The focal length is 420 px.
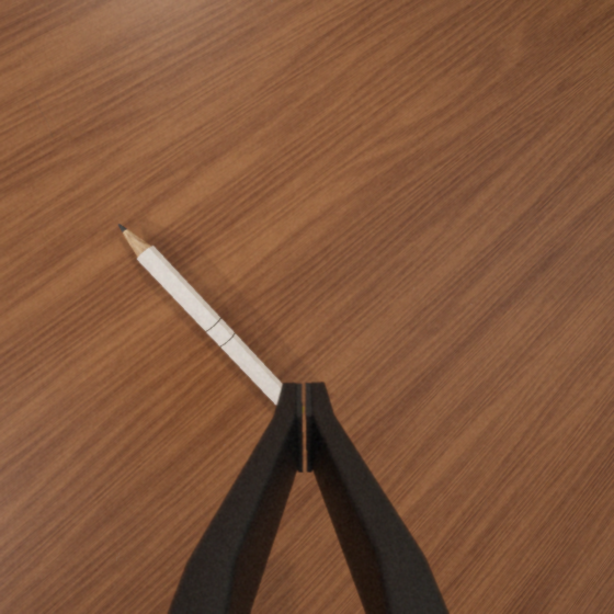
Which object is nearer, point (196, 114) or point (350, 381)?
point (196, 114)

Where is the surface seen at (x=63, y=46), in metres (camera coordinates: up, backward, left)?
(0.111, -0.177, 0.104)

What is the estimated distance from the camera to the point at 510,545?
25.3 centimetres

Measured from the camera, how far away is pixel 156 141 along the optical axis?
189mm

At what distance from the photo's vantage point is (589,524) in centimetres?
27.3

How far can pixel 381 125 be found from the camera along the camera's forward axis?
8.87 inches

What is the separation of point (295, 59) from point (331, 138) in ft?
0.138

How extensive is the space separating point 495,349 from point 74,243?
230mm

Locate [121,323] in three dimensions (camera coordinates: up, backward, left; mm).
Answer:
(-7, -184, 82)

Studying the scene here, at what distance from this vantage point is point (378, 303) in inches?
8.85

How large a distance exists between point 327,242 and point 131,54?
123 millimetres

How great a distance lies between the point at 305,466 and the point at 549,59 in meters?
0.288

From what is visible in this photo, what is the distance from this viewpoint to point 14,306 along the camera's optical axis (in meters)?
0.171

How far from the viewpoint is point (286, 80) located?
0.209 meters

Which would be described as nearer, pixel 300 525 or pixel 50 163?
pixel 50 163

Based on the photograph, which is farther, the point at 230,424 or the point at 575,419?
the point at 575,419

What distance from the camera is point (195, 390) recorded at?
0.637 feet

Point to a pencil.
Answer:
[204, 315]
